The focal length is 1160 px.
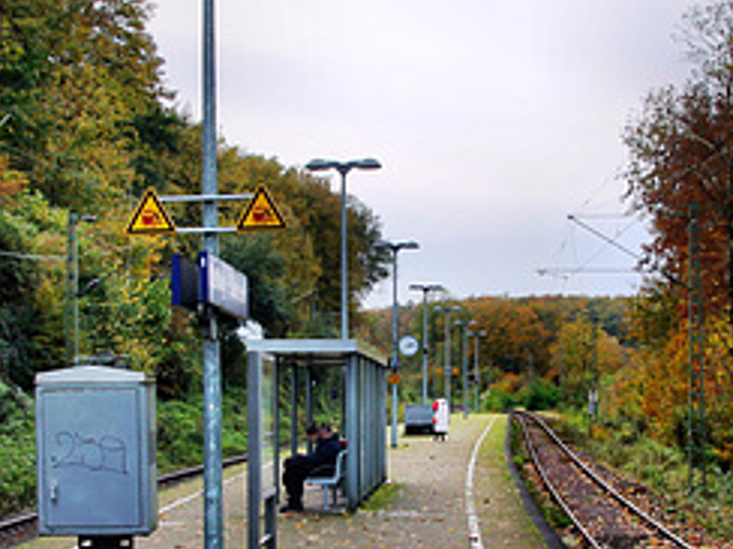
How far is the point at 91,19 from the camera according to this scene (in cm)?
4963

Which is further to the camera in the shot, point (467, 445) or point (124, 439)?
point (467, 445)

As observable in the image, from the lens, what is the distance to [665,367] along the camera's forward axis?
37009 millimetres

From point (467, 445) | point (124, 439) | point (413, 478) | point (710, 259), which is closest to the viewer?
point (124, 439)

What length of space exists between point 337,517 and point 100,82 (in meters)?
31.4

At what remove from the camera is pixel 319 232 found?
76.8 m

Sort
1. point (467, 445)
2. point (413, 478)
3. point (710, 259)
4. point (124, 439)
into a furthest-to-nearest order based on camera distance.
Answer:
1. point (467, 445)
2. point (710, 259)
3. point (413, 478)
4. point (124, 439)

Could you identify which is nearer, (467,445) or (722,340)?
(722,340)

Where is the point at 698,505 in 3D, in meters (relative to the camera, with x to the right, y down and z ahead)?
(6.63, 4.62, 22.66)

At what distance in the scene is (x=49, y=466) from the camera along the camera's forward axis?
751 cm

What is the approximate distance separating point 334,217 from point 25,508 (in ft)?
193

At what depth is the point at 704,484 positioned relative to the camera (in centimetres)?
2587

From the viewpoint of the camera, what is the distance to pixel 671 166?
32.8 meters

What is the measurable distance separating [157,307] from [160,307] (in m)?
0.17

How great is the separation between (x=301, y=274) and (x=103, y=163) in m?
23.2

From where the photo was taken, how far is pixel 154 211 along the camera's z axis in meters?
11.1

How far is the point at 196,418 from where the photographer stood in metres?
38.6

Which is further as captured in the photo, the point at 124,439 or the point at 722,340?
the point at 722,340

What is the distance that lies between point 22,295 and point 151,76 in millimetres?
19323

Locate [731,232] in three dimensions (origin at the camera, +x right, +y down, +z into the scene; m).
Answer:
(10.13, -1.14, 31.89)

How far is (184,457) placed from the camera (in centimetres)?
3225

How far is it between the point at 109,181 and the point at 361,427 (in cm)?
2484

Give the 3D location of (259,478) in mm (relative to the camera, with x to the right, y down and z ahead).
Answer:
(-1163, 2257, 12746)
